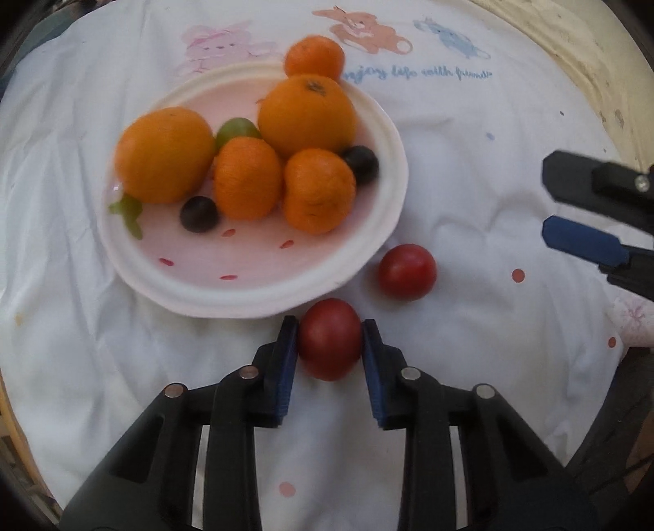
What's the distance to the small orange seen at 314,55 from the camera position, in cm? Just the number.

12.5

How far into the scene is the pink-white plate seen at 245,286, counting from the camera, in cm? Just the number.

11.8

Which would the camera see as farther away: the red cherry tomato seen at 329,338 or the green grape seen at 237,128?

green grape

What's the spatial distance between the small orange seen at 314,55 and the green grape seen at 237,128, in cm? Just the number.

7.2

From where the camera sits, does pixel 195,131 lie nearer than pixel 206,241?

yep

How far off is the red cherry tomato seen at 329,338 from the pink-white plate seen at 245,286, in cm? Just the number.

4.8

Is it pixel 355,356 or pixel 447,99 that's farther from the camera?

pixel 447,99

